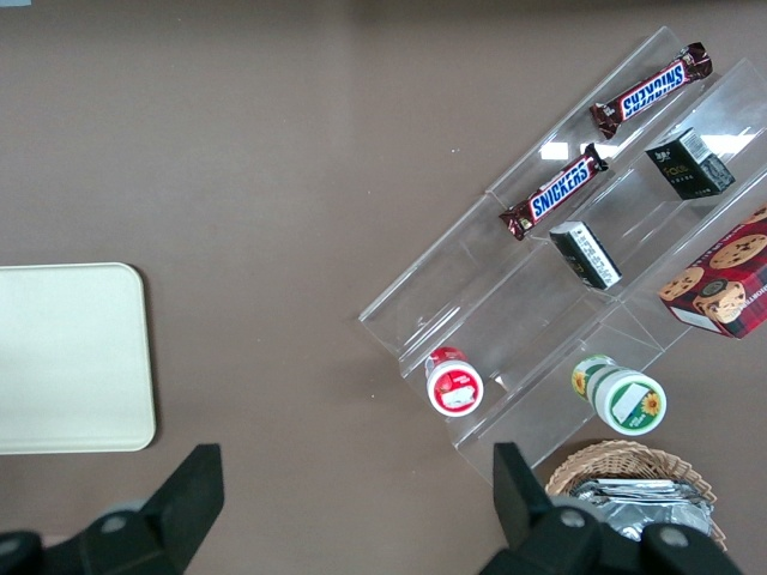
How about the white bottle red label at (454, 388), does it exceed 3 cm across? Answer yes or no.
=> Yes
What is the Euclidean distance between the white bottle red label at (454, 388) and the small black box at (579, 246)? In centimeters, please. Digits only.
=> 18.0
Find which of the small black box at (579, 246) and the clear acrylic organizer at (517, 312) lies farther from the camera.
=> clear acrylic organizer
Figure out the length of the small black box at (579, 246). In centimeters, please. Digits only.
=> 7.8
